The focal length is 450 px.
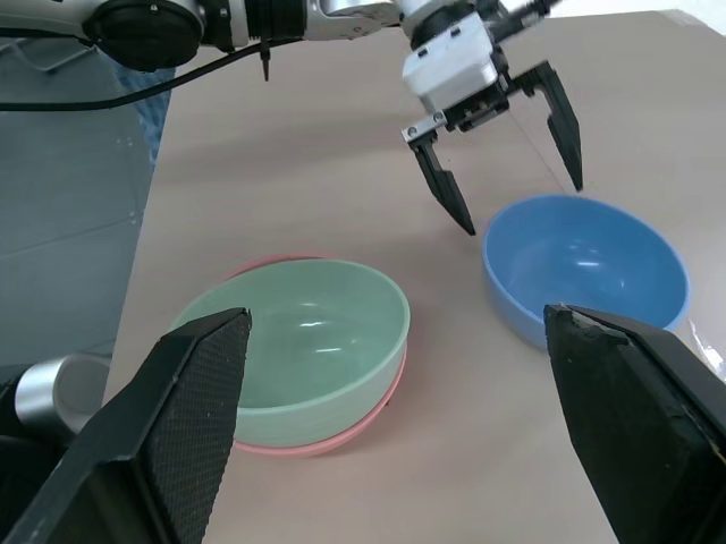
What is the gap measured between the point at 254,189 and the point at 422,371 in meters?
0.238

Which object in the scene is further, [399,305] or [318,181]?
[318,181]

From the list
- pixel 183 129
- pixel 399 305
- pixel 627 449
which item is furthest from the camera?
pixel 183 129

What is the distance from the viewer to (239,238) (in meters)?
0.386

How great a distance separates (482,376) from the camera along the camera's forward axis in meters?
0.301

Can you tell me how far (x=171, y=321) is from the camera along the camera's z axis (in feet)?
1.097

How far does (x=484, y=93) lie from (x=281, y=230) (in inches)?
7.81

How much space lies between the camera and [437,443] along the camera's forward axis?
271 mm

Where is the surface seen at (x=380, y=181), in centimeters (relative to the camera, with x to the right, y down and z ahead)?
(2.3, -8.8, 43.2)

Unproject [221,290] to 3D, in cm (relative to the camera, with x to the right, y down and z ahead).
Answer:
(-8.5, 1.1, 28.2)

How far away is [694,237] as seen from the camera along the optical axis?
39.1cm

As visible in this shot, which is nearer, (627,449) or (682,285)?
(627,449)

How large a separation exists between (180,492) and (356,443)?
0.221 meters

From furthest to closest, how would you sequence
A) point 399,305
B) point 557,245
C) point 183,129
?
point 183,129
point 557,245
point 399,305

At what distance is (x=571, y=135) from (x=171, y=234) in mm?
328

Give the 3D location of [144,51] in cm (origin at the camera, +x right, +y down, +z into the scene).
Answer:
(-14.2, -14.9, 29.7)

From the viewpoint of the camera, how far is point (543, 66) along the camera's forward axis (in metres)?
0.291

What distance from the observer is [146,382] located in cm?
6.6

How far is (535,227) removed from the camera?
340 mm

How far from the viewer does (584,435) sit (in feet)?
0.269

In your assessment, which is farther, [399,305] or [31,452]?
[31,452]

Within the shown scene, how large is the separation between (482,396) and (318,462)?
0.372 ft

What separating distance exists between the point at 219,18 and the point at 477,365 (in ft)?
0.981
